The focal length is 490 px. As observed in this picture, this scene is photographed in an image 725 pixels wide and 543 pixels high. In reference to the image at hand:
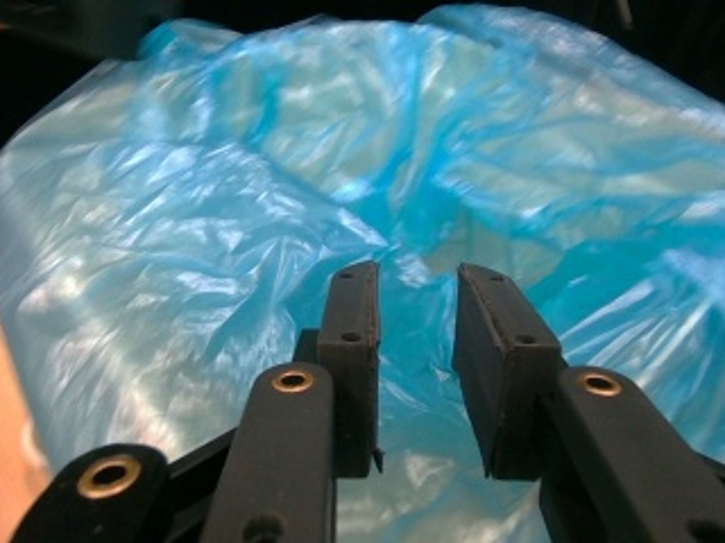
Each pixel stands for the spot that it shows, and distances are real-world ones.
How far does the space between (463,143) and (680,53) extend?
193.9 cm

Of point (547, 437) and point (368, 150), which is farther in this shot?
point (368, 150)

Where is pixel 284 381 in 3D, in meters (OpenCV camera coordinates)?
(-0.011, 0.016, 0.071)

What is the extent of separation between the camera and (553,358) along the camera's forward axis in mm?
72

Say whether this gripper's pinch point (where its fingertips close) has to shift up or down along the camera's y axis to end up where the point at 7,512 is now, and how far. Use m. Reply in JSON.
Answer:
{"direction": "down", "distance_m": 0.161}

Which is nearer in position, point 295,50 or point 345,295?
point 345,295

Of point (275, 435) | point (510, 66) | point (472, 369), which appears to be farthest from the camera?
point (510, 66)

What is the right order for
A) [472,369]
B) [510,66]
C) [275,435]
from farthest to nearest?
[510,66], [472,369], [275,435]

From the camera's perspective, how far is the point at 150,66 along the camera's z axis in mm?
187

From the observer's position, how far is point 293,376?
0.072 metres

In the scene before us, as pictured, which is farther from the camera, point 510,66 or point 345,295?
point 510,66

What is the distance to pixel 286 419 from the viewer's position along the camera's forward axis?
62 mm

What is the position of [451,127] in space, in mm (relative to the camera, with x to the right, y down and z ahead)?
(35, -56, 191)

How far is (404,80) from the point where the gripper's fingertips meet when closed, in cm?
11.7

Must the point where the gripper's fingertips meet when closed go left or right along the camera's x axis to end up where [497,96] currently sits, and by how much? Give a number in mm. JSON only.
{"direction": "right", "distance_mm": 39}

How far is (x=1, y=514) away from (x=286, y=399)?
1.294 ft

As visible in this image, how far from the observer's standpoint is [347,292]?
92 millimetres

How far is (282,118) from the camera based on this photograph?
0.635 ft

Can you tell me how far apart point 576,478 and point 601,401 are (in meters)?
0.010

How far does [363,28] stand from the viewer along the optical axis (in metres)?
0.197

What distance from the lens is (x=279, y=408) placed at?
0.210 feet

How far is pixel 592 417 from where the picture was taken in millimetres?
61

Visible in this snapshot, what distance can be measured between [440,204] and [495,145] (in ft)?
0.097

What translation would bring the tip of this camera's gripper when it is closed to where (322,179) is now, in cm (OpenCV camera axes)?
(-2.7, -4.2, 8.1)

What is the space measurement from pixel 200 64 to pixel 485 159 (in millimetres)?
113

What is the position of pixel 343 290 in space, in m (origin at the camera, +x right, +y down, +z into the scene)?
(-0.004, 0.004, 0.093)
